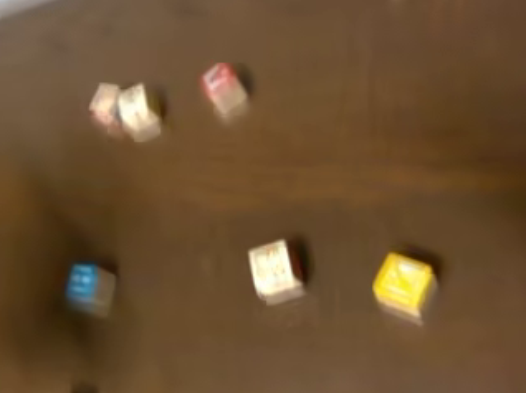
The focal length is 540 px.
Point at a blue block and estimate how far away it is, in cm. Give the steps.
Position in the image: (90, 284)
Endpoints: (66, 282), (114, 294)
Size in the image = sqrt((114 - 66)^2 + (294 - 282)^2) = 49 px
True size ≈ 4.5 cm
Depth = focal length * true size / size in the image = 540 * 4.5 / 49 = 49.6 cm
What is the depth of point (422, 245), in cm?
38.2
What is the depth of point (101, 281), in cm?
47.9
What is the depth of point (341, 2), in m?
0.483
